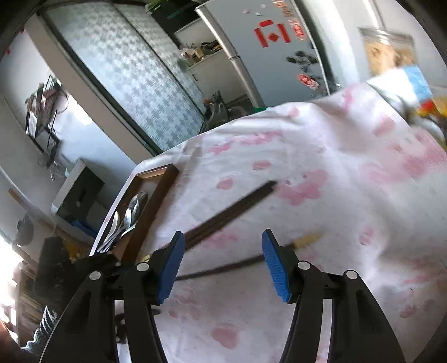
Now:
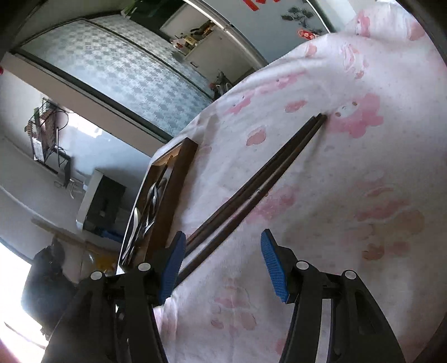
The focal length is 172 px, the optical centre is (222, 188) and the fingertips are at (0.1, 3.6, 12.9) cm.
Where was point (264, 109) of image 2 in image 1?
[238, 160]
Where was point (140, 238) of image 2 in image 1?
[117, 239]
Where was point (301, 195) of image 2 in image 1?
[243, 237]
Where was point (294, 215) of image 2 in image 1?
[235, 249]
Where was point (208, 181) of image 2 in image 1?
[182, 208]
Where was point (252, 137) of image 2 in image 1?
[222, 182]
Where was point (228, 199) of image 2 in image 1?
[195, 227]
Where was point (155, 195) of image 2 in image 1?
[136, 206]
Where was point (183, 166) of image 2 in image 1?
[164, 188]
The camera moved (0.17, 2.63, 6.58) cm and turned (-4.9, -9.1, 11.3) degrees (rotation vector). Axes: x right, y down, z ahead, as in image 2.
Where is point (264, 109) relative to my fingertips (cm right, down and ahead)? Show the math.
Same point in image 1: (238, 160)
Lens distortion: too large to triangulate
Depth ≈ 21.2 cm
Right of the camera ≈ 5.8 cm
Down from the camera ≈ -10.7 cm
From the fingertips = (right, down, depth) − fingertips = (5.8, -10.7, 21.2) − (0.1, 3.6, 12.9) = (5.7, -14.3, 8.3) cm
Between the fingers? no
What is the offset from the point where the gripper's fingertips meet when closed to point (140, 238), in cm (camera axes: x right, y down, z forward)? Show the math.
Same point in image 1: (117, 239)
Lens distortion: too large to triangulate
Depth ≈ 30.0 cm
Right of the camera ≈ -16.2 cm
Down from the camera ≈ 9.9 cm
From the fingertips = (right, down, depth) − fingertips = (-16.2, 9.9, 30.0) − (0.1, 3.6, 12.9) = (-16.3, 6.3, 17.1) cm
Between the fingers? no
